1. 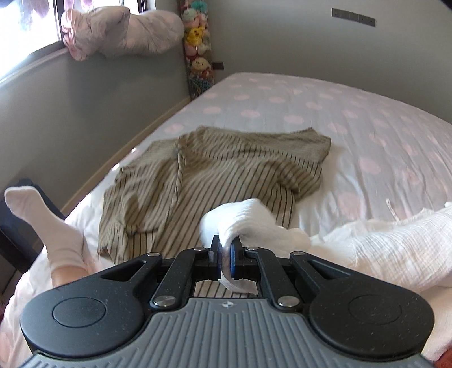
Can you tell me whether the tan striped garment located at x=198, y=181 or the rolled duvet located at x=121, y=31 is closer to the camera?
The tan striped garment.
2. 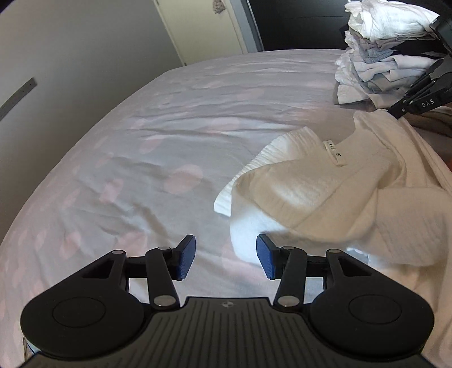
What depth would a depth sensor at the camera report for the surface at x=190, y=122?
Around 45.6 centimetres.
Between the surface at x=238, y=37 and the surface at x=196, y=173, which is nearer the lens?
The surface at x=196, y=173.
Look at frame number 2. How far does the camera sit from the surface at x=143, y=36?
Around 147.7 centimetres.
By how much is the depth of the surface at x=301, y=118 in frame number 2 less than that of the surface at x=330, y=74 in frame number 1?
114.2 centimetres.
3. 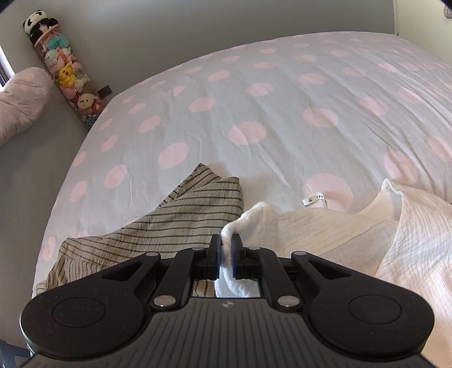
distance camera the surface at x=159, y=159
Around 40.8 centimetres.
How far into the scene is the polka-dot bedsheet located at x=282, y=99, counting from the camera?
Around 42.8 centimetres.
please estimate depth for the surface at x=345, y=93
Around 39.7 centimetres.
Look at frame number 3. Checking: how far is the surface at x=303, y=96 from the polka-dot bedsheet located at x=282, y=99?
Around 4.8 centimetres.
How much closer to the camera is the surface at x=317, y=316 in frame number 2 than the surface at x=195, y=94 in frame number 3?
49.7 centimetres.
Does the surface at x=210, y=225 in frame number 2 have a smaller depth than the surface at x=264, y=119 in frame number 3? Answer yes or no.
Yes.
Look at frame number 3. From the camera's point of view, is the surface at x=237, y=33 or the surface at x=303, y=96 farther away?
The surface at x=237, y=33.
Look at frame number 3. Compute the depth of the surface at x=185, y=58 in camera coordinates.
Around 138.9 centimetres.
